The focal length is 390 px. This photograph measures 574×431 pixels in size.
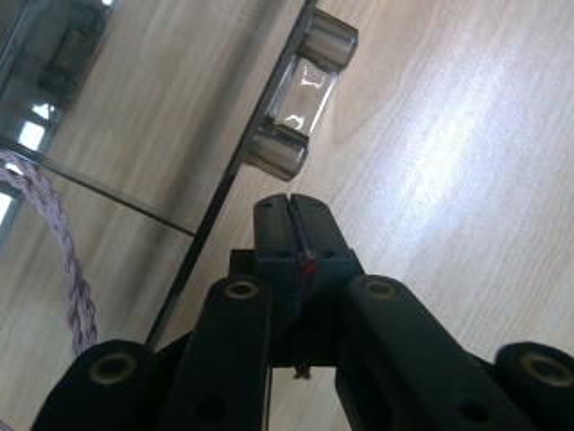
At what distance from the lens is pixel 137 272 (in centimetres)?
15.6

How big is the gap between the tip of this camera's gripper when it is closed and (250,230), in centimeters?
4.7

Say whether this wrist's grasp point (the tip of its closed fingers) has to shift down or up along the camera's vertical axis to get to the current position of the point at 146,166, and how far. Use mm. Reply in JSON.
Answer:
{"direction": "up", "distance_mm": 28}

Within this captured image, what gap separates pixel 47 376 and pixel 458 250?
17.6 centimetres

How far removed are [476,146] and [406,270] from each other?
2.25 inches

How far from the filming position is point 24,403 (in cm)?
15.2

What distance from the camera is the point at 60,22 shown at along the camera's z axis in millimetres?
136

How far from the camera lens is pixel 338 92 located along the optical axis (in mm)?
162

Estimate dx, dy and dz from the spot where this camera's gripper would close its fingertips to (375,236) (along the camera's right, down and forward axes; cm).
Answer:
(3.6, 0.1, 4.6)

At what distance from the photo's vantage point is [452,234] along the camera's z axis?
16.2 centimetres

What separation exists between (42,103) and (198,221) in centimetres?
7.7

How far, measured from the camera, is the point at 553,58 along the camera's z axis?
166 millimetres

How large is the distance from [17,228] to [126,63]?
8.4 cm

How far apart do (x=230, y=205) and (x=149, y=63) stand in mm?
69

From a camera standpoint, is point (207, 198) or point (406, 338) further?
point (207, 198)

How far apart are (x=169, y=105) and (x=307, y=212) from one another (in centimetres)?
8.8

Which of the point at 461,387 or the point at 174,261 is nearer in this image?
the point at 461,387

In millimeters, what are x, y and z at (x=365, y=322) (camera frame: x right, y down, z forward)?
(13, 18, 68)

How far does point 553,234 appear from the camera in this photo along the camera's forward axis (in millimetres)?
163

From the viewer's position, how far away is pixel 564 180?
0.538 feet

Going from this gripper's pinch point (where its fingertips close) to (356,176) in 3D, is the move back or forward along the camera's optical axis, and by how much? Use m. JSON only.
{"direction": "forward", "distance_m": 0.047}

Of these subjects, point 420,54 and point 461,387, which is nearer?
point 461,387

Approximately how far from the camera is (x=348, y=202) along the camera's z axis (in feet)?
0.526

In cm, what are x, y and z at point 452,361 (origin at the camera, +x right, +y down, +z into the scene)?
(2.4, 2.1, 5.8)

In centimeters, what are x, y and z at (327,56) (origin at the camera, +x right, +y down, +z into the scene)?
(0.8, -3.2, 8.0)
